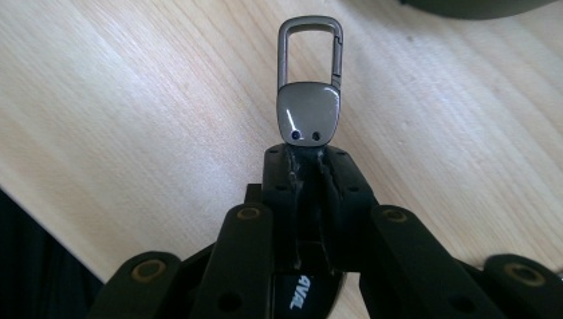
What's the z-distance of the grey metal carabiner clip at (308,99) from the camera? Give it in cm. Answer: 8.5 cm
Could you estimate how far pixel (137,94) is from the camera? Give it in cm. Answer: 14.1 cm
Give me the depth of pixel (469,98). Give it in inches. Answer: 5.5 in
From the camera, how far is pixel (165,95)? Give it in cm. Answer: 14.1 cm
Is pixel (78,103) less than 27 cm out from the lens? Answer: yes
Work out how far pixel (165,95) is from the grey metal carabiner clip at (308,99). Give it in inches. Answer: 3.4 in
